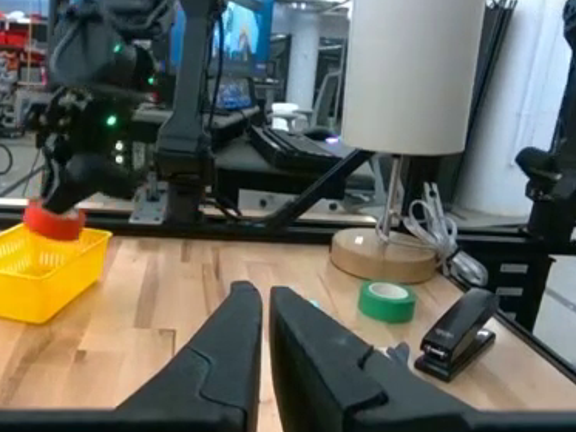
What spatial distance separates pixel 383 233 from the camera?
2.237ft

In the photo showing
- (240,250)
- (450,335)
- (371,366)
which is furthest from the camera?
(240,250)

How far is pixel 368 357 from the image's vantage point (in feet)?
0.242

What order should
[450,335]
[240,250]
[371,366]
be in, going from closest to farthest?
[371,366] → [450,335] → [240,250]

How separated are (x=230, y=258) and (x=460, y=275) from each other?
28.6 cm

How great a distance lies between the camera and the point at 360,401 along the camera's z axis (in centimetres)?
6.2

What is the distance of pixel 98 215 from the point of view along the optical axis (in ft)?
2.334

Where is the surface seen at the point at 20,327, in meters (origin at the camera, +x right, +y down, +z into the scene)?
(-0.250, 0.105, 0.438)

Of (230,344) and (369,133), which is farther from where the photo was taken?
(369,133)

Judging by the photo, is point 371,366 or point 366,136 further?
point 366,136

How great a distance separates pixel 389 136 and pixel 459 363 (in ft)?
0.883

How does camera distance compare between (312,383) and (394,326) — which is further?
(394,326)

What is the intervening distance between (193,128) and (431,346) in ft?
1.323

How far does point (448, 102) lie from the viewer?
0.594 metres

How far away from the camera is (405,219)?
2.318 feet

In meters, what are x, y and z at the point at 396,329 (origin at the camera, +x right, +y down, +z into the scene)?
(0.107, 0.115, 0.526)

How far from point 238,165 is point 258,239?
19.7cm

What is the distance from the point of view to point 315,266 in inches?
25.19

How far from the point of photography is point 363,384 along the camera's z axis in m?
0.066

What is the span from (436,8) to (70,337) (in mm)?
502

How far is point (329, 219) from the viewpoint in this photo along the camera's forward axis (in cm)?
79.1

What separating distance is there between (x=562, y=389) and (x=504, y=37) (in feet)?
12.056

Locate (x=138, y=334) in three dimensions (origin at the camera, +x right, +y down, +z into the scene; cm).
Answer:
(-14.1, 11.1, 45.6)
